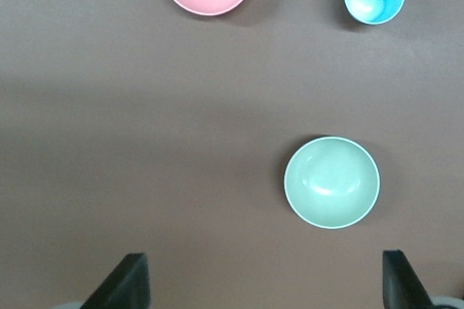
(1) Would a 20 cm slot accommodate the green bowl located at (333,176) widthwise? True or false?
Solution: true
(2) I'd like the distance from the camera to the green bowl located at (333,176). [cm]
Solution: Depth: 61.2 cm.
